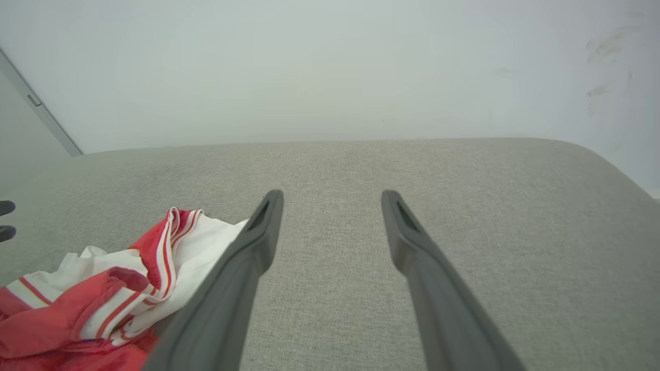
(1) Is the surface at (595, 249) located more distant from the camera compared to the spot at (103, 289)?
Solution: yes
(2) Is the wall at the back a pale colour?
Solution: Yes, the wall at the back is pale.
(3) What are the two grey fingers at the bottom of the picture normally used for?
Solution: They are normally used to grip and pick up things.
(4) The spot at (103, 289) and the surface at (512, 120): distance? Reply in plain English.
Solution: Looks like 713 millimeters.
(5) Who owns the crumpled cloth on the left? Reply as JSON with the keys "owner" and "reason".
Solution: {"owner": null, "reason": "The photo can't show who the cloth belongs to."}
